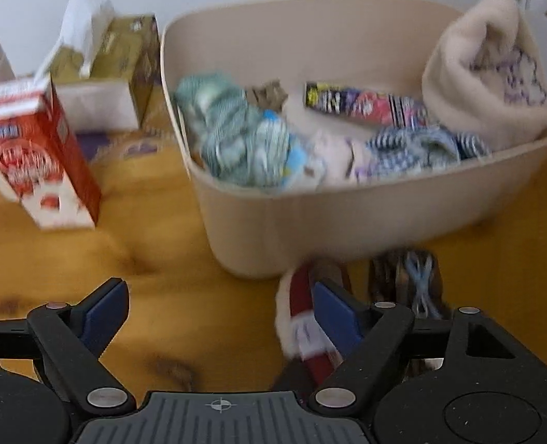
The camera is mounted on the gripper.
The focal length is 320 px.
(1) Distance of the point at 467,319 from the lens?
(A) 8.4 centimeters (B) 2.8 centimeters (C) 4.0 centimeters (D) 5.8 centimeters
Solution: (A) 8.4 centimeters
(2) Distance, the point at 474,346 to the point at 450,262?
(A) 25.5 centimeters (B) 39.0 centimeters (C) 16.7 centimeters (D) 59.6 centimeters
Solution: (C) 16.7 centimeters
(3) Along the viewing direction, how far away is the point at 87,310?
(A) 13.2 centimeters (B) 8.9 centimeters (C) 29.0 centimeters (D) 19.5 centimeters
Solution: (B) 8.9 centimeters
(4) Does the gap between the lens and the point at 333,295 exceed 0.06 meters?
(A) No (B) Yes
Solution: (B) Yes
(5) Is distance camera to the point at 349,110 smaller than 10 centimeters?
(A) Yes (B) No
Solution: (B) No
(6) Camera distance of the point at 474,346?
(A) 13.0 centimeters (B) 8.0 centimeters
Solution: (B) 8.0 centimeters
